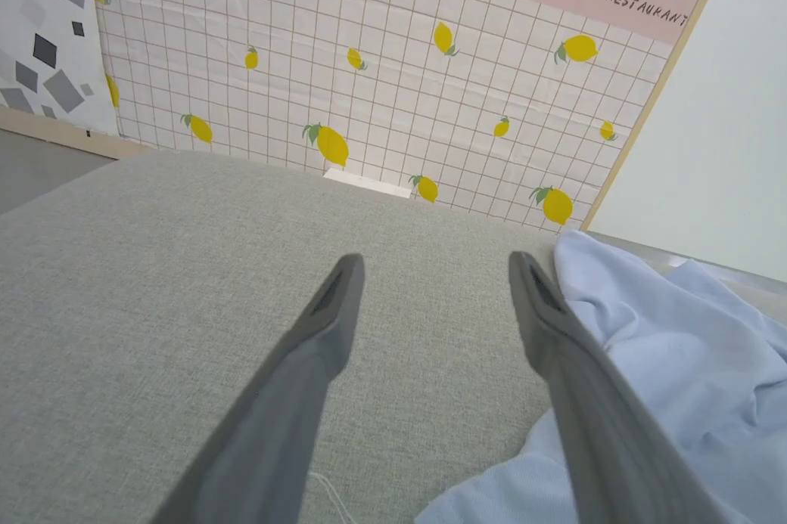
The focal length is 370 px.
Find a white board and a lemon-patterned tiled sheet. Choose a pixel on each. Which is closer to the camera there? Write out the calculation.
White board: pixel (757, 188), depth ≈ 104.9 cm
Lemon-patterned tiled sheet: pixel (444, 86), depth ≈ 83.4 cm
Comparison: 83.4 < 104.9
Answer: lemon-patterned tiled sheet
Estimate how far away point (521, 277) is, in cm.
9.3
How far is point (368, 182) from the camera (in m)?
0.96
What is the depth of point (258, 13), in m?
0.79
